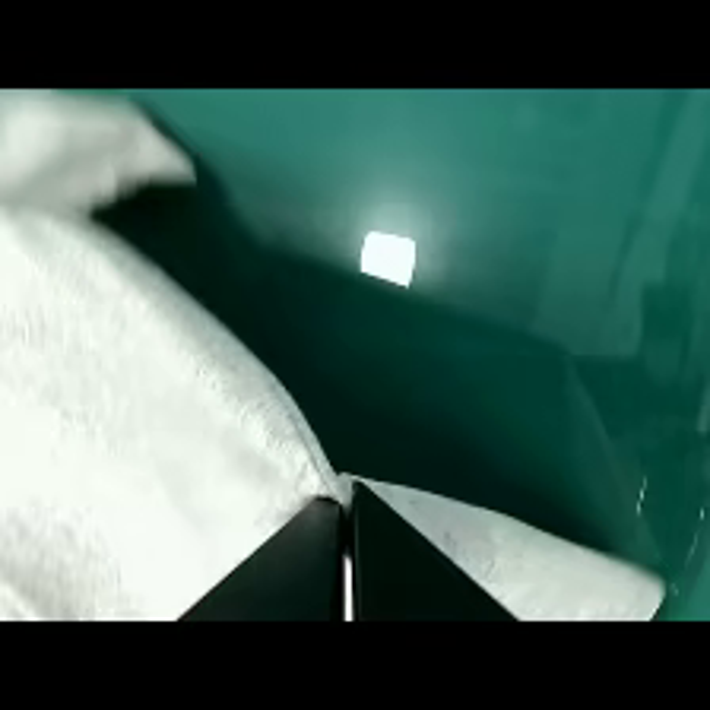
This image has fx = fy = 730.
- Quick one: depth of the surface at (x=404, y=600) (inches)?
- 4.2 in.
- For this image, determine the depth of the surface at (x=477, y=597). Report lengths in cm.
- 10.7 cm.
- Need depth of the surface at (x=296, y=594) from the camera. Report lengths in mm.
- 112 mm.
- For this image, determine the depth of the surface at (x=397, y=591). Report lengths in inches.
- 4.4 in.
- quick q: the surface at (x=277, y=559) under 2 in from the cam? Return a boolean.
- False
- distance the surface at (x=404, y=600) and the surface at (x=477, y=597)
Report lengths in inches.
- 0.4 in.
